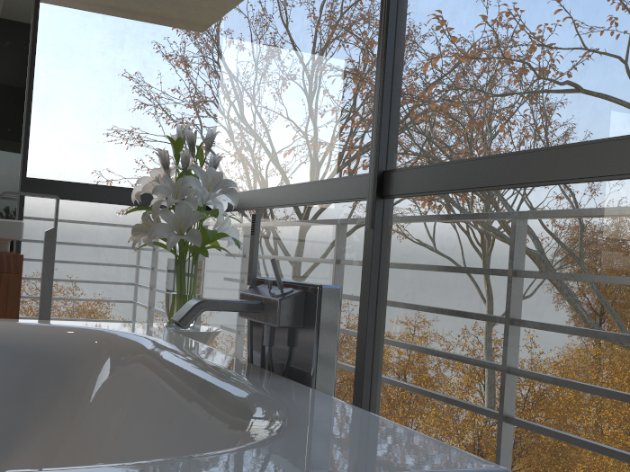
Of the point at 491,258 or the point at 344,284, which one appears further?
the point at 344,284

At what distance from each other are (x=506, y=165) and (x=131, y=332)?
4.08 feet

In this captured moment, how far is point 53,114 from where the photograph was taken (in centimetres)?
637

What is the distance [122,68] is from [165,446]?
537 cm

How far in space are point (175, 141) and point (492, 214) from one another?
2514 mm

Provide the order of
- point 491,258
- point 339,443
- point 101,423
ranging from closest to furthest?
point 339,443 < point 101,423 < point 491,258

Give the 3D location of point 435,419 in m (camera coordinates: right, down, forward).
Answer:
(7.21, 11.04, 47.97)

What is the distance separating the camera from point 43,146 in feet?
20.7

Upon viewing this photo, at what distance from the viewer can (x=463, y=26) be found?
3863mm

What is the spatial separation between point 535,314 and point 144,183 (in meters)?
1.60

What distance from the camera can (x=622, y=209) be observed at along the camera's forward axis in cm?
435

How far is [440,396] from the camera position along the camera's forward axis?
4.83 meters

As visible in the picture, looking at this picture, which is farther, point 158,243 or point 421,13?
point 421,13

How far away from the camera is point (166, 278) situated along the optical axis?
9.91 ft

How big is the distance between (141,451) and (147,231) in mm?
1257

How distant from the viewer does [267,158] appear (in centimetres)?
555

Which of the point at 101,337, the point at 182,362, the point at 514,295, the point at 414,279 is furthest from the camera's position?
the point at 514,295

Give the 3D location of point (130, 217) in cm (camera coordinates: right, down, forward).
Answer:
(-153, -16, 656)

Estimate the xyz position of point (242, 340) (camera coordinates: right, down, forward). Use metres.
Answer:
(-0.69, 0.99, 7.55)

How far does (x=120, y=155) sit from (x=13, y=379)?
172 inches

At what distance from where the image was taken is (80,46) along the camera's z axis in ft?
21.4

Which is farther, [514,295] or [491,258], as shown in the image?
[514,295]

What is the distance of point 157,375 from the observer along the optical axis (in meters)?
2.03
